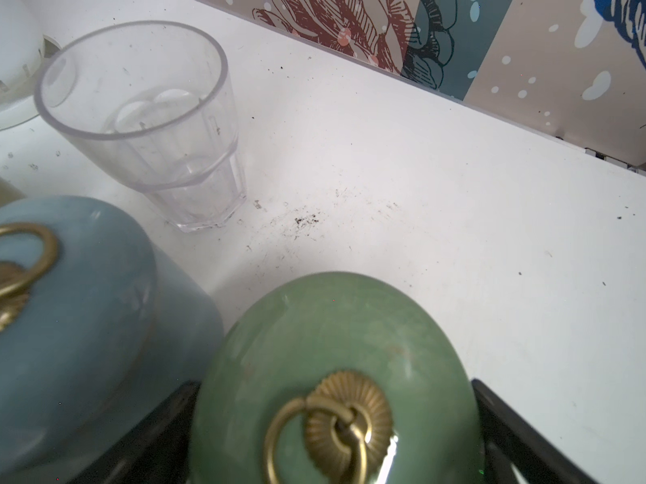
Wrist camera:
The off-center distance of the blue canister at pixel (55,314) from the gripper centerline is 76 millimetres to the left.
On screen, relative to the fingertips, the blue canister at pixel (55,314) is higher.
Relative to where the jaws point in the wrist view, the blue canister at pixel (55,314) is 37 millimetres up.
